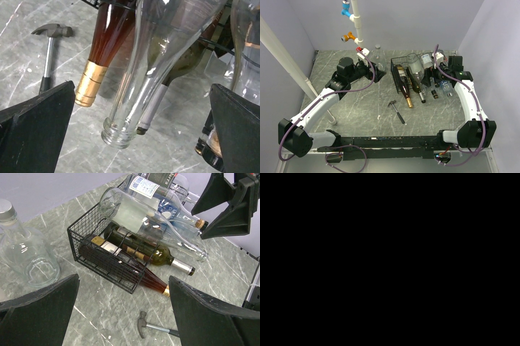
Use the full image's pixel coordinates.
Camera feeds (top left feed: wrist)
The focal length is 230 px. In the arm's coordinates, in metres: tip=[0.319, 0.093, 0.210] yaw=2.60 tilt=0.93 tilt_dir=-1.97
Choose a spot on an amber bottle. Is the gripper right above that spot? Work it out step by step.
Amber bottle: at (105, 32)
Where the gripper would land: (155, 82)
Offset right in the image ~ -0.082 m
Offset up in the image ~ 0.060 m
Image right, in the arm's axes = (cos(yaw), sin(yaw)) = (cos(2.60), sin(2.60)) = (-0.857, 0.516)
Image up, in the arm's axes = (-sin(yaw), cos(yaw)) = (-0.516, -0.857)
Move = offset right * image right + offset up * image up = -0.082 * (-0.857, 0.516) + 0.060 * (-0.516, -0.857) = (0.039, -0.094) m
New position = tip + move = (0.319, 0.093) + (0.039, -0.094) = (0.358, -0.001) m
Distance to move = sqrt(0.039**2 + (-0.094)**2) = 0.102 m
Lined up (within 0.02 m)? 0.102 >= 0.02, so no
